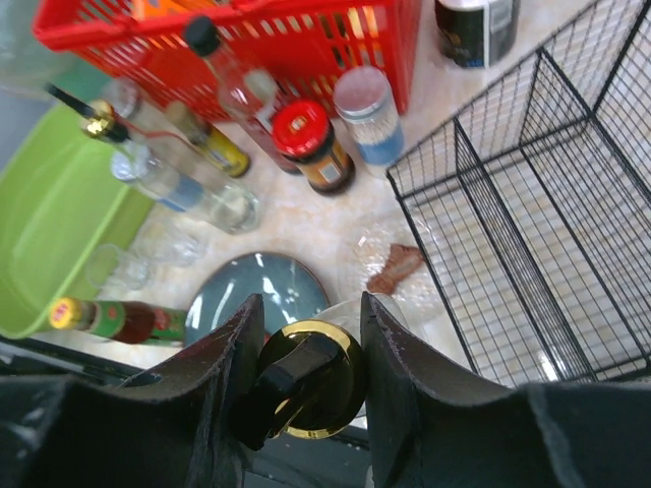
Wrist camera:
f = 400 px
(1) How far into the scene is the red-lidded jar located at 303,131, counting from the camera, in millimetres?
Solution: 427 mm
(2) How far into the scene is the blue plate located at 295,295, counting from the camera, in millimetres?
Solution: 512 mm
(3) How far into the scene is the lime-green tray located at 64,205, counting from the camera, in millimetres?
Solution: 720 mm
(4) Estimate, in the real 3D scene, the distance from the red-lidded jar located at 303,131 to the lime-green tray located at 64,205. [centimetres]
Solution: 54.1 cm
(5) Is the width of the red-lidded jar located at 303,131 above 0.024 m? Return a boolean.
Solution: true
